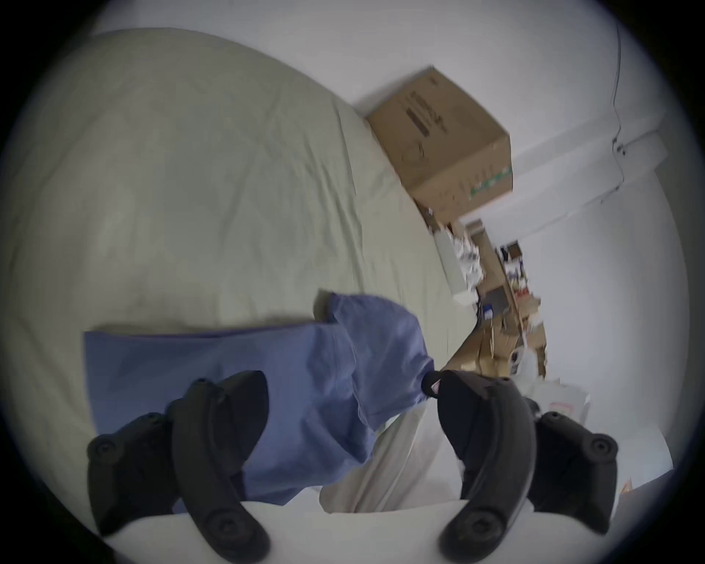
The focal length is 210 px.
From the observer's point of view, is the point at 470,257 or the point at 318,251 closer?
the point at 318,251

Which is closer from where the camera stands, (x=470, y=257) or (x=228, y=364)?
(x=228, y=364)

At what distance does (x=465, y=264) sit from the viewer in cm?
76.9

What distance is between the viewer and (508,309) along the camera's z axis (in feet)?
6.14

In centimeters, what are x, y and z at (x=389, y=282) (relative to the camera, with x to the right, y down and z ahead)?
(6.7, -0.2, 38.5)

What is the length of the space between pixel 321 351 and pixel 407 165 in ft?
2.85

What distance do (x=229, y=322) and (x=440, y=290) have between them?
0.60 meters

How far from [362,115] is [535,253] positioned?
2761 millimetres

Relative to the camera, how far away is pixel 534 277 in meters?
2.13

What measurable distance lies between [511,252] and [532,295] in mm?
640

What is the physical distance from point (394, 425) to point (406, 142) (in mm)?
1013

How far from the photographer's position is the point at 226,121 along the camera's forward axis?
0.722 ft

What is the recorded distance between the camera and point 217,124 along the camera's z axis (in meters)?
0.21

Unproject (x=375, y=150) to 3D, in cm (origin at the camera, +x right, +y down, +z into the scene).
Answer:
(8.9, -51.7, 70.9)

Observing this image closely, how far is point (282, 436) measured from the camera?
14.7 cm

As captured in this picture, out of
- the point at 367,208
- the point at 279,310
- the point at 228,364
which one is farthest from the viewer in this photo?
the point at 367,208

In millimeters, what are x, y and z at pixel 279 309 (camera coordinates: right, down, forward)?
(-75, 27, 205)

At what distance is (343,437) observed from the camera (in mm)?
184

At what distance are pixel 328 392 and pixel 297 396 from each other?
0.114 feet

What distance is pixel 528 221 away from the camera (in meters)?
2.13

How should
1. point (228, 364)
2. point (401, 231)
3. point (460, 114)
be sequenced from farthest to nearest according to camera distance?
point (460, 114), point (401, 231), point (228, 364)

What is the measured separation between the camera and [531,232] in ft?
6.98

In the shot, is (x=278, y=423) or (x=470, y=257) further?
(x=470, y=257)
